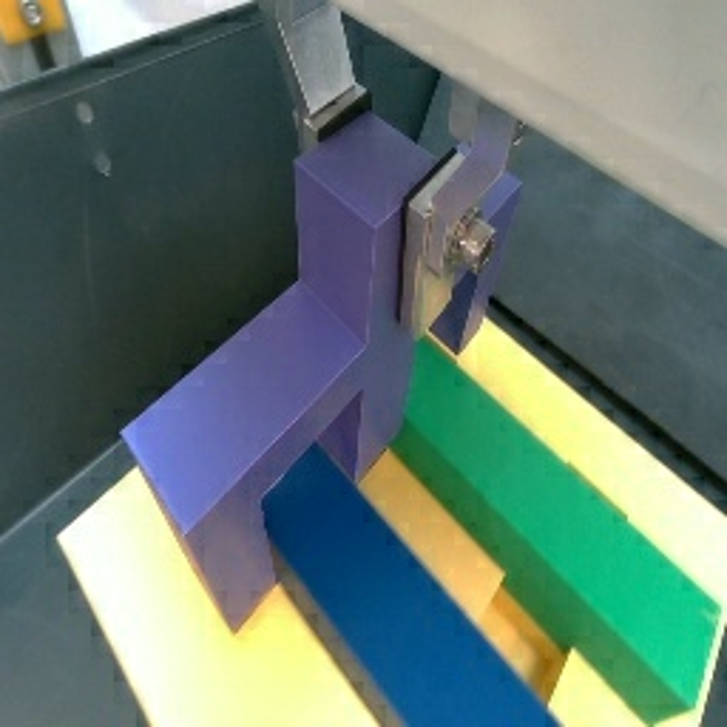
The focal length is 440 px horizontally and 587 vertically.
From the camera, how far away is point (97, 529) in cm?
19.3

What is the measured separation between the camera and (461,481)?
19.3 centimetres

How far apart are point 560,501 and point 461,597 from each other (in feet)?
0.172

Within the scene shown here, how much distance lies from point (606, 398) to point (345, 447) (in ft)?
0.773

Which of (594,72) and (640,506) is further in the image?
(640,506)

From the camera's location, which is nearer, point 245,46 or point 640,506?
point 640,506

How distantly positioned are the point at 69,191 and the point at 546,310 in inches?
12.34

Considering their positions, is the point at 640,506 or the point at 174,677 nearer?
the point at 174,677

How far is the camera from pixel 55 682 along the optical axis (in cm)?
20.9

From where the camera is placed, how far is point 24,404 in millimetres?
232

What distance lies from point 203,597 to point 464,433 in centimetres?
12.4

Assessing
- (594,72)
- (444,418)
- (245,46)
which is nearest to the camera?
(594,72)

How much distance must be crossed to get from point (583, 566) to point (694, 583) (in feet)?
0.143

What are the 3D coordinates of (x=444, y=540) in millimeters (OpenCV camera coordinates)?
(41, 61, 202)

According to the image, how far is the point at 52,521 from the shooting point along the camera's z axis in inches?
9.72

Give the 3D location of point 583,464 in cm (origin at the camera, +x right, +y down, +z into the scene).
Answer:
(11.8, 3.9, 22.8)

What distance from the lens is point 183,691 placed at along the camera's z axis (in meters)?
0.165

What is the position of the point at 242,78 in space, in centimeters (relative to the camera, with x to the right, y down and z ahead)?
(-6.9, -13.0, 26.8)

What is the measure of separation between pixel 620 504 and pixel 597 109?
19.5 centimetres

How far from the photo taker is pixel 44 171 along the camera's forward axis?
0.212 m

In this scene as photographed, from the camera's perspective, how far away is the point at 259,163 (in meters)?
0.295

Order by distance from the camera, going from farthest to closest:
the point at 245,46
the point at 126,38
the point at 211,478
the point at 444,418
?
the point at 126,38 > the point at 245,46 > the point at 444,418 > the point at 211,478

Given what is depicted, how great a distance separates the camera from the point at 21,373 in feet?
0.746
